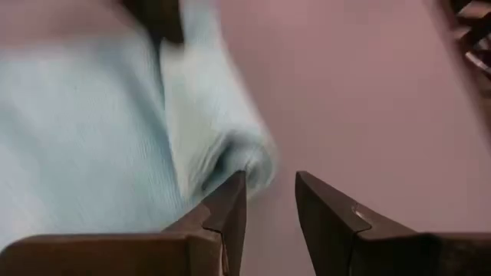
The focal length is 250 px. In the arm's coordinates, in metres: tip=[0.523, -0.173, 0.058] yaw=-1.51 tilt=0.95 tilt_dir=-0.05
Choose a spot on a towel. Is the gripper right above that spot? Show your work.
Towel: pixel (132, 127)
Where the gripper would land: (252, 218)
Error right in the image ~ -0.083 m
Error up in the image ~ 0.056 m
Image right, in the arm's axes = (cos(yaw), sin(yaw)) = (cos(-1.51), sin(-1.51)) = (0.061, -0.998)
Image up, in the arm's axes = (-sin(yaw), cos(yaw)) = (0.998, 0.061)
Move = error right * image right + error up * image up = -0.083 * (0.061, -0.998) + 0.056 * (0.998, 0.061) = (0.051, 0.086) m
Target = tip + move = (0.523, -0.173) + (0.051, 0.086) = (0.574, -0.087) m
Distance to move = sqrt(0.051**2 + 0.086**2) = 0.100 m
Lined up (within 0.02 m)? 0.100 >= 0.02, so no
